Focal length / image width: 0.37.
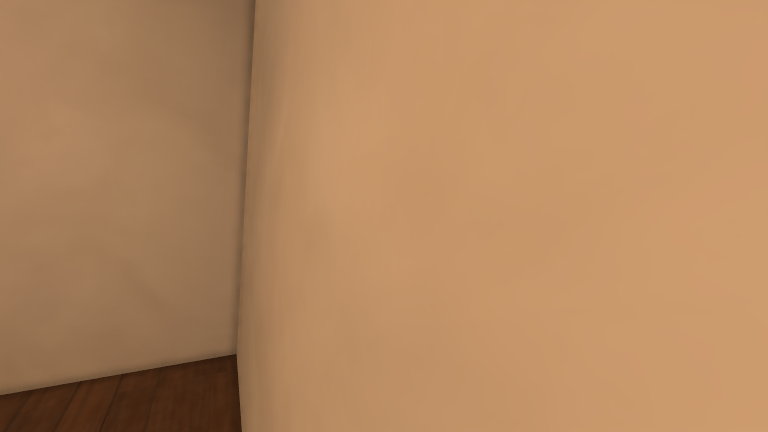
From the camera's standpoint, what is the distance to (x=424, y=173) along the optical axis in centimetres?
15.6

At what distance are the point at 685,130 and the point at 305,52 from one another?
413 mm

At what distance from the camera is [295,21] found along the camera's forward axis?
451 millimetres

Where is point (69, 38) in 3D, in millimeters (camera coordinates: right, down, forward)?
(-920, -519, 873)

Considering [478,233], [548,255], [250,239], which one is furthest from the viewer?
[250,239]

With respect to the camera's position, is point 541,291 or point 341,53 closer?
point 541,291

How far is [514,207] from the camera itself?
0.108 meters

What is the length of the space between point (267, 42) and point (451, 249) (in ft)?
2.647

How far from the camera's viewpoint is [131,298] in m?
1.113

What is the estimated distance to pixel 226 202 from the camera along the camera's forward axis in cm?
117.8

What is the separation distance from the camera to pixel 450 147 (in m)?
0.139

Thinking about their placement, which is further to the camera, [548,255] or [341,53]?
[341,53]

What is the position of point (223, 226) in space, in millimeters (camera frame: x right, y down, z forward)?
(-643, 42, 1196)

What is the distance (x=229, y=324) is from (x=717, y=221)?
1.529 metres

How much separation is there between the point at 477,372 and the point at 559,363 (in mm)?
37

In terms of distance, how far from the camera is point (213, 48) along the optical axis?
3.393 feet

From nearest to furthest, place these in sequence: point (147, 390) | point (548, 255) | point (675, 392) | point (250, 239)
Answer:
point (675, 392)
point (548, 255)
point (250, 239)
point (147, 390)

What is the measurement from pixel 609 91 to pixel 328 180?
0.788 feet

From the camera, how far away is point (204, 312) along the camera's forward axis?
4.093 feet

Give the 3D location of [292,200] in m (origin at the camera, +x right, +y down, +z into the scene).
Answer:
(-0.132, -0.022, 0.432)

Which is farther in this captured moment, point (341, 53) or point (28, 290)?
point (28, 290)

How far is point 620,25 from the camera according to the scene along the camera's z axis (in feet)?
0.265

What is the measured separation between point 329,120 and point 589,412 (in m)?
0.282
